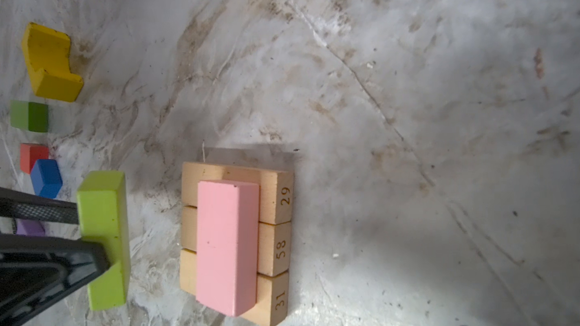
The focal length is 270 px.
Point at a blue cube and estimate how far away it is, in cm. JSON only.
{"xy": [47, 180], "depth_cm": 28.3}
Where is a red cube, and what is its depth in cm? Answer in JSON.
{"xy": [34, 151], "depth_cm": 29.8}
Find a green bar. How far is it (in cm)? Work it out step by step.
Position in the image: (101, 201)
Edge pixels: (99, 170), (108, 308)
Size in pixels = √((108 − 99)² + (308 − 170)²) = 138 px
Real size ≈ 6.5 cm
Distance = focal length × real size / size in pixels = 270 × 6.5 / 138 = 12.7 cm
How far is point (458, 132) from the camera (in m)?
0.107
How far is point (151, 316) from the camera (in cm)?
21.9
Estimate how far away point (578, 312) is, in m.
0.092
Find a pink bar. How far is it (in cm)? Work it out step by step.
Position in the image: (226, 270)
Edge pixels: (225, 314), (228, 180)
Size in pixels = √((228 − 225)² + (314 − 180)²) = 134 px
Real size ≈ 6.1 cm
Distance = focal length × real size / size in pixels = 270 × 6.1 / 134 = 12.3 cm
